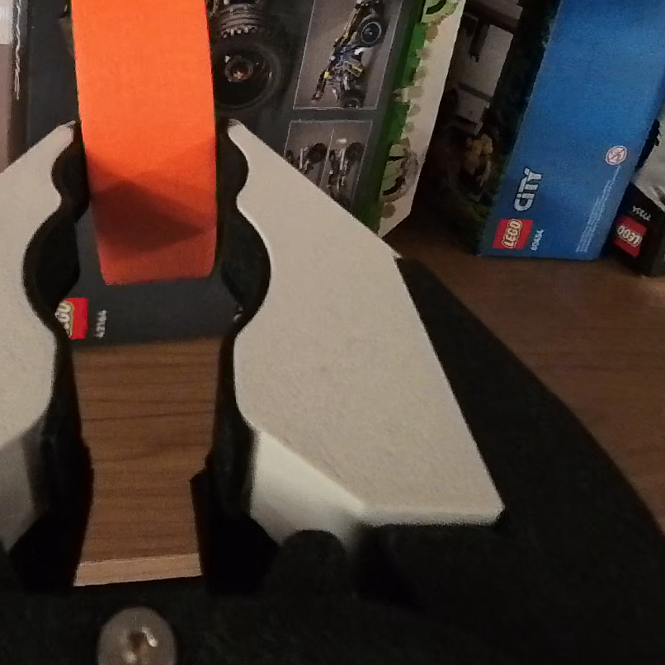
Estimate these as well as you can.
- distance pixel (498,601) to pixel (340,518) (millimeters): 14
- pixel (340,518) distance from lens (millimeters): 71
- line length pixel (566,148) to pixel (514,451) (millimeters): 343
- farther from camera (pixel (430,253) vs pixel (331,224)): pixel (430,253)
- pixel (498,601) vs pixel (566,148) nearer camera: pixel (498,601)
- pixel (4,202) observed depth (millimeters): 95
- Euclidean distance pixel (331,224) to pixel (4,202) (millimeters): 51
